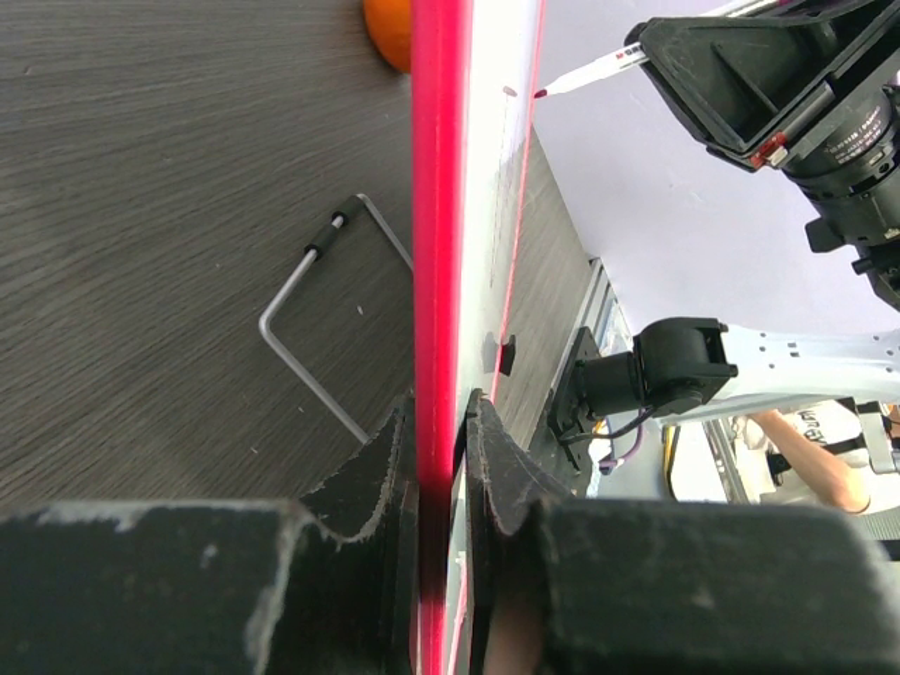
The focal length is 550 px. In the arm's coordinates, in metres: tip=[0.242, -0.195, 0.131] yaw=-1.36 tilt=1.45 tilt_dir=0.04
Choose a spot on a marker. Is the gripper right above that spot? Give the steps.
Marker: pixel (629, 56)
Where the gripper would land: (186, 474)
Offset right in the picture ≈ 0.084 m
Offset up in the picture ≈ 0.200 m
Picture right, in the arm's axes = (cos(yaw), sin(yaw)) = (cos(-1.36), sin(-1.36)) = (0.209, -0.978)
Picture up, in the arm's axes = (-sin(yaw), cos(yaw)) = (0.978, 0.209)
Move = offset right × picture right + offset up × picture up = 0.084 × (0.209, -0.978) + 0.200 × (0.978, 0.209) = (0.213, -0.040) m
Target = tip + move = (0.242, -0.195) + (0.213, -0.040) = (0.455, -0.235) m
Distance to move = √(0.213² + (-0.040)²) = 0.217 m
Lined up (within 0.02 m)? 0.217 ≥ 0.02, so no
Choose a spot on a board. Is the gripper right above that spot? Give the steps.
Board: pixel (473, 48)
Where the gripper would land: (186, 474)
Offset right in the picture ≈ -0.079 m (as if seen from straight overhead; perspective puts the point's pixel right of the landing spot)
Offset up in the picture ≈ 0.004 m
Picture right, in the arm's axes = (cos(yaw), sin(yaw)) = (cos(-1.36), sin(-1.36)) = (0.209, -0.978)
Picture up, in the arm's axes = (-sin(yaw), cos(yaw)) = (0.978, 0.209)
Move = offset right × picture right + offset up × picture up = -0.079 × (0.209, -0.978) + 0.004 × (0.978, 0.209) = (-0.013, 0.078) m
Target = tip + move = (0.242, -0.195) + (-0.013, 0.078) = (0.229, -0.117) m
Distance to move = √((-0.013)² + 0.078²) = 0.079 m
Lined up (within 0.02 m)? 0.079 ≥ 0.02, so no
